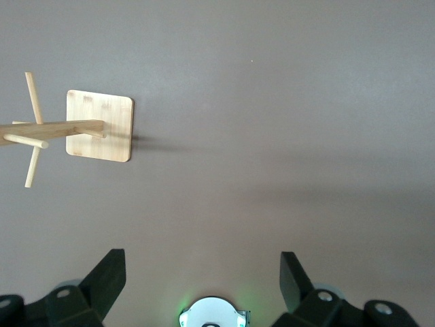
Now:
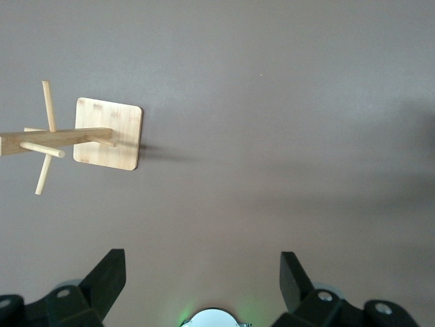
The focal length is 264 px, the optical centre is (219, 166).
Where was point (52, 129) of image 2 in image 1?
[39, 122]
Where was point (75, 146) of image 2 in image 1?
[67, 139]
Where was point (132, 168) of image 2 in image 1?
[126, 160]
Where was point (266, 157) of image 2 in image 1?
[260, 145]
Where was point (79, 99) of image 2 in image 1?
[69, 91]
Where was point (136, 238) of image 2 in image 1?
[132, 229]
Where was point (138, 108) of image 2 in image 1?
[129, 99]
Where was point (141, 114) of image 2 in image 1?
[132, 105]
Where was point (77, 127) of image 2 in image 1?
[68, 119]
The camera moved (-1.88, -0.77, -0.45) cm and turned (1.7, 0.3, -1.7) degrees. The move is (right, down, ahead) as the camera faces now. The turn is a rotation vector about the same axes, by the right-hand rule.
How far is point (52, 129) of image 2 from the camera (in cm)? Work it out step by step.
Match in image 1: (39, 122)
Lens distortion: small
Corrected for the turn = (39, 122) rotated by (-1.7, -0.3, 1.7) degrees = (39, 125)
Shift in x = 39 - 52 = -13 px
Pixels from centre = 39 - 219 = -180 px
Depth = (focal length × move right - pixels from centre × move ahead) / shift = (264 × (-1.88) - (-180) × (-0.45)) / (-13) = (-496.32 - 81) / (-13) = -577.32 / (-13) = 44.4 cm
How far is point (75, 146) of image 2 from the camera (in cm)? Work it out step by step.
Match in image 1: (67, 139)
Lens distortion: small
Corrected for the turn = (67, 139) rotated by (-1.7, -0.3, 1.7) degrees = (66, 142)
Shift in x = 66 - 75 = -9 px, too small to triangulate
Estimated depth ≈ 65.3 cm
